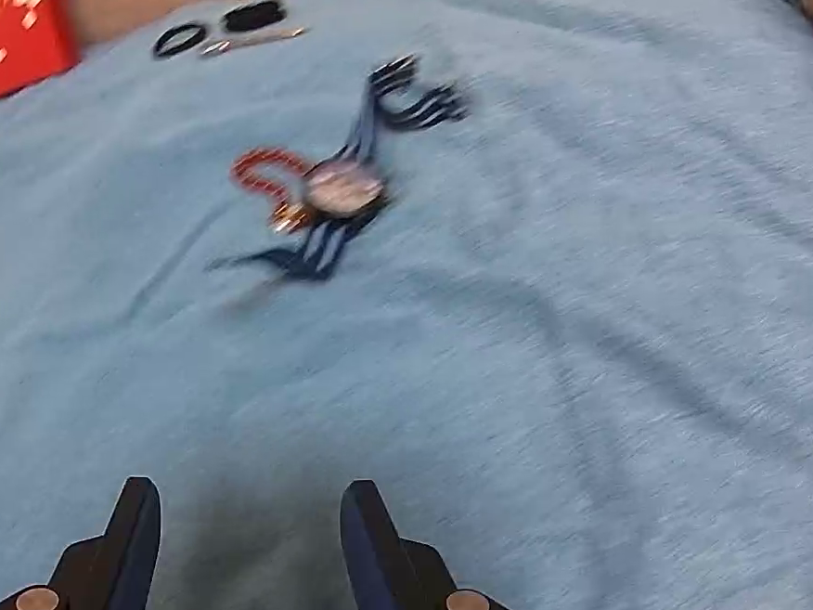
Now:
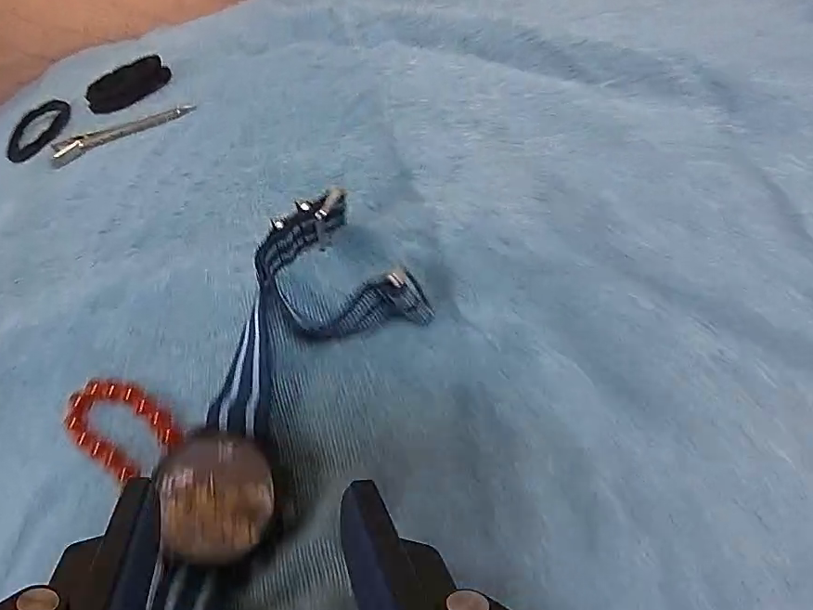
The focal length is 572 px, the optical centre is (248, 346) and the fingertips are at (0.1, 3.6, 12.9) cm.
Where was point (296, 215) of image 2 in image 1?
[384, 69]
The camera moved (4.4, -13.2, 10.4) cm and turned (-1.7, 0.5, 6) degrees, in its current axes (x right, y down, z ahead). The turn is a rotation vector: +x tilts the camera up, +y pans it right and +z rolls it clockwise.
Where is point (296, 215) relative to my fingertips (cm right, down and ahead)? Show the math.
In image 1: (384, 69)
Lens distortion: too large to triangulate
Estimated depth ≈ 17.9 cm
Right of the camera = (x − centre x) × depth / focal length = (296 − 248) × 17.9 / 572 = 1.5 cm
Down from the camera = (y − centre y) × depth / focal length = (215 − 346) × 17.9 / 572 = -4.1 cm
From the fingertips = (right, down, depth) − fingertips = (1.5, -4.1, 17.9) − (0.1, 3.6, 12.9) = (1.4, -7.7, 5.0) cm
Is that point where the fingertips would close? no
